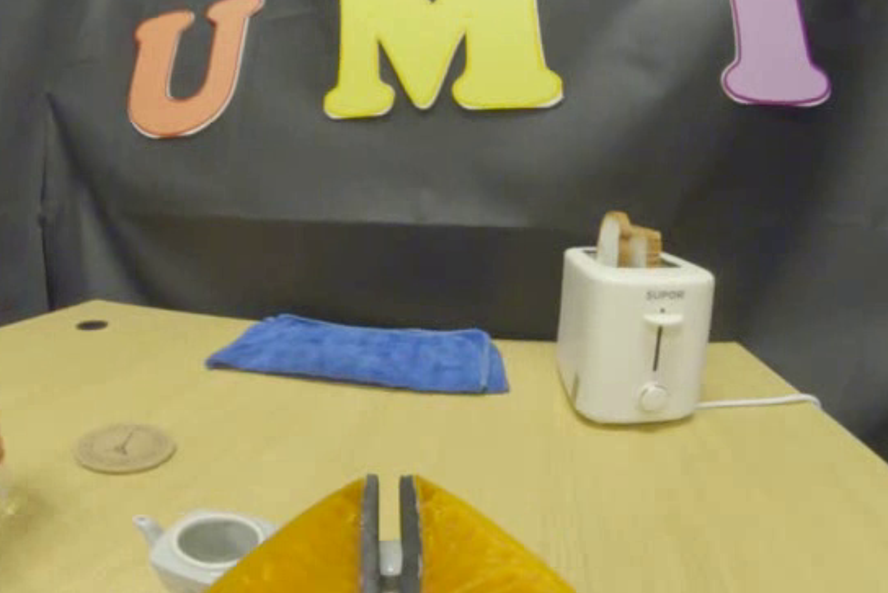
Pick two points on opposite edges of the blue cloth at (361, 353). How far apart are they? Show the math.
Actual size ≈ 35.6 cm
Edge pixels: (232, 343), (504, 366)
Apparent size = √((504 − 232)² + (366 − 343)²) = 273 px
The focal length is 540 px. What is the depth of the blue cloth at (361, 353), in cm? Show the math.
Distance = focal length × actual size ÷ apparent size = 540 × 35.6 ÷ 273 = 70.4 cm
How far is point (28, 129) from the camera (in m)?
1.07
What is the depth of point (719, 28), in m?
0.51
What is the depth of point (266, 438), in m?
0.47
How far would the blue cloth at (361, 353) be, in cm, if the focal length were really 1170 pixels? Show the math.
Distance = focal length × actual size ÷ apparent size = 1170 × 35.6 ÷ 273 = 152.6 cm
